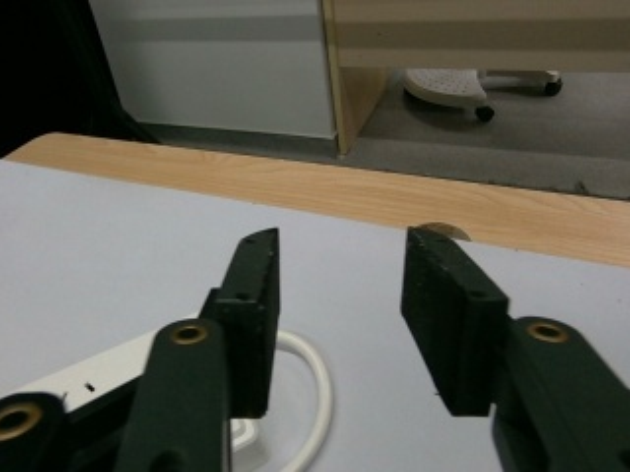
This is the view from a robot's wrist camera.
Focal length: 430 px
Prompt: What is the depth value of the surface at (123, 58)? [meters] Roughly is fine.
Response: 1.53

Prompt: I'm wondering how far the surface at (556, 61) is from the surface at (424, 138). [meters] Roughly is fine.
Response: 0.50

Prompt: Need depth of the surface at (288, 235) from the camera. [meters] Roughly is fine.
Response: 0.32

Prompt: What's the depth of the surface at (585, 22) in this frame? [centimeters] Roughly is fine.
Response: 108

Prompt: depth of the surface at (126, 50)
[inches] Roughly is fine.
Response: 59

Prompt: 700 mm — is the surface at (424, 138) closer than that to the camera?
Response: no

